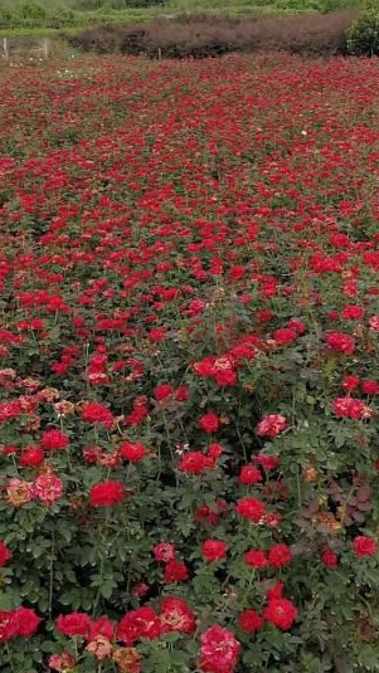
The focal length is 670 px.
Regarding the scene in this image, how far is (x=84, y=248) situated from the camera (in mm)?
4381

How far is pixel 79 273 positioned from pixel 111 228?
524 millimetres

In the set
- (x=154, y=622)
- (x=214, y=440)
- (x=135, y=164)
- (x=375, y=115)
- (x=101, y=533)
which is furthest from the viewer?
(x=375, y=115)

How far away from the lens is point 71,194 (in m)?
5.45

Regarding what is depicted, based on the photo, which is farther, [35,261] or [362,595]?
[35,261]

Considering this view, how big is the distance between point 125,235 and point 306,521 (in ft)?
9.05

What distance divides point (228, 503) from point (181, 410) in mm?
370

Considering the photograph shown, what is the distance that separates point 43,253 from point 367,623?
2.84 meters

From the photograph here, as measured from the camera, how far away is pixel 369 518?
2.24 metres

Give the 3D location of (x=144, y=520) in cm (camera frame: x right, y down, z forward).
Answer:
(-14, 56, 210)

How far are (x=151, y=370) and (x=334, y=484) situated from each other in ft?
3.13

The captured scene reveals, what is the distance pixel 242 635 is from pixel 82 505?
55 centimetres

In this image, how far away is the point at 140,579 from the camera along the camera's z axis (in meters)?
2.08

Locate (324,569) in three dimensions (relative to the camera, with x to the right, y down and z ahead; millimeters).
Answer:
(386, 664, 1993)

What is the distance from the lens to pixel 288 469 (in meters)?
2.09

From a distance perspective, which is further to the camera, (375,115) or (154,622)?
(375,115)

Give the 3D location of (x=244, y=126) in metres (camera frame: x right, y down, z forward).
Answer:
(0.59, -2.22, 6.95)

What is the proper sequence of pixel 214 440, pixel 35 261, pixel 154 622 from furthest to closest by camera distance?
1. pixel 35 261
2. pixel 214 440
3. pixel 154 622

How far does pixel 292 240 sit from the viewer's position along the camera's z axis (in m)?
3.91

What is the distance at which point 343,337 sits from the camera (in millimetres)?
2245

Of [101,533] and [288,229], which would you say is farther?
[288,229]

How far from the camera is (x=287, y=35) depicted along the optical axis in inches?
596

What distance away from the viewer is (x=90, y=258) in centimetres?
374
